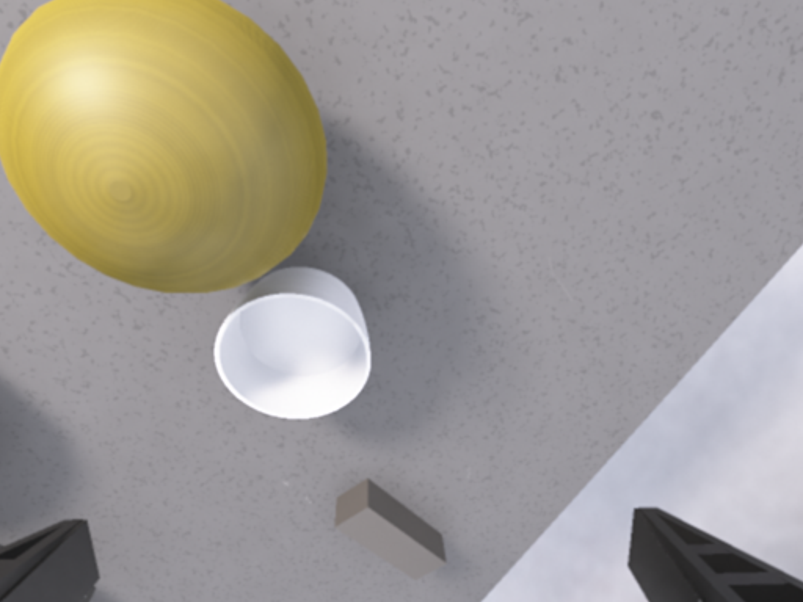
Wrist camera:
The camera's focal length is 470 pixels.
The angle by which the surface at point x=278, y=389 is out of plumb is 6°.
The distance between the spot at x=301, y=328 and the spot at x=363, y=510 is 9.2 cm.
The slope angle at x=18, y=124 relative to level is 37°.
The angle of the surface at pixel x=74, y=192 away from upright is 78°.
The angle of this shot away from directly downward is 28°.
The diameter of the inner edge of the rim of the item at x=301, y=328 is 4.7 cm.
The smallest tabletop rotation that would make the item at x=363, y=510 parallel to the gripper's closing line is 53°.
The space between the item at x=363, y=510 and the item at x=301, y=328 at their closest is 6.6 cm.
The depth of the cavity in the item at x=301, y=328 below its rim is 2.0 cm.
